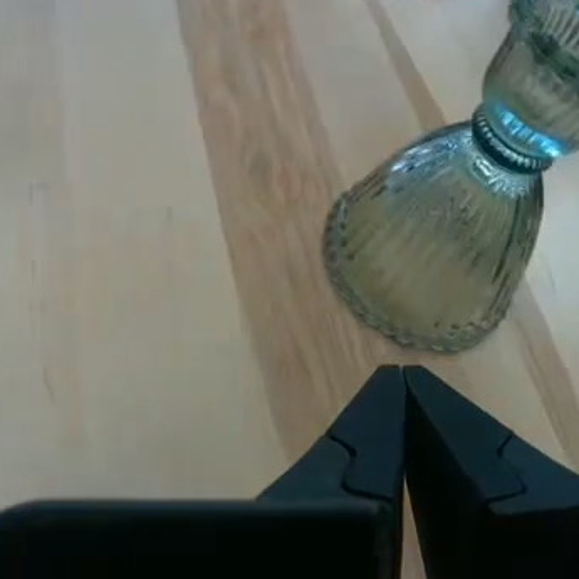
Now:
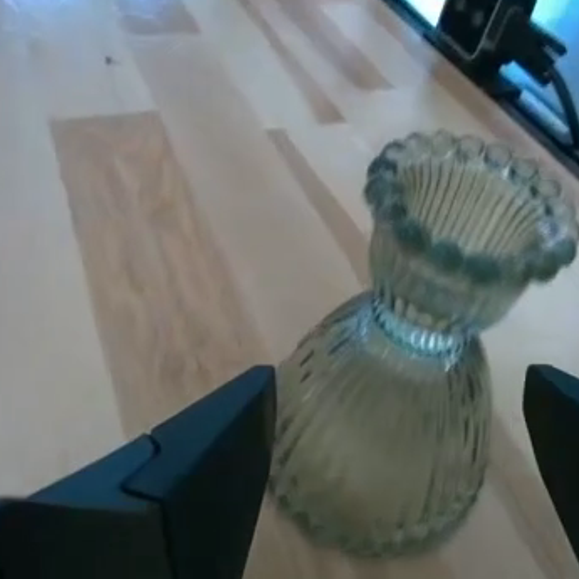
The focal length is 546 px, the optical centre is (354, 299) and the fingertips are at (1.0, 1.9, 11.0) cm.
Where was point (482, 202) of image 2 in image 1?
out of view
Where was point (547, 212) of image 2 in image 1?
out of view
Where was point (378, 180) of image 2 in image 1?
out of view
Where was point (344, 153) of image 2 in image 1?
[427, 26]
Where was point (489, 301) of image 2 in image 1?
out of view
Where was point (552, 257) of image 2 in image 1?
out of view
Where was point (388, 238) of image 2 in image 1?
[522, 45]
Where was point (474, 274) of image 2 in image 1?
out of view
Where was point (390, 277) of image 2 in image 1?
[504, 90]
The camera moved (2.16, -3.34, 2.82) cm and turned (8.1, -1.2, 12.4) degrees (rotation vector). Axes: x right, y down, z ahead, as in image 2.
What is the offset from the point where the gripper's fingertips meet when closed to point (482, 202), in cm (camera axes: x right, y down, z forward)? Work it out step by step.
Match in image 1: out of view, so can't triangulate
Estimated depth ≈ 11.2 cm
Right of the camera = (x - centre x) * depth / focal length = (482 - 354) * 11.2 / 546 = 2.6 cm
Down from the camera = (y - centre y) * depth / focal length = (202 - 299) * 11.2 / 546 = -2.0 cm
Offset = (right, down, depth) - fingertips = (2.6, -2.0, 11.2) - (1.0, 1.9, 11.0) = (1.6, -3.9, 0.2) cm
Would closing now pinch that exact spot? no
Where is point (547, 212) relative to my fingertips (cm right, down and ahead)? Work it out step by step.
Match in image 1: out of view, so can't triangulate
Estimated depth ≈ 10.5 cm
Right of the camera = (x - centre x) * depth / focal length = (547 - 354) * 10.5 / 546 = 3.7 cm
Down from the camera = (y - centre y) * depth / focal length = (212 - 299) * 10.5 / 546 = -1.7 cm
Offset = (right, down, depth) - fingertips = (3.7, -1.7, 10.5) - (1.0, 1.9, 11.0) = (2.7, -3.6, -0.5) cm
Would closing now pinch that exact spot? no
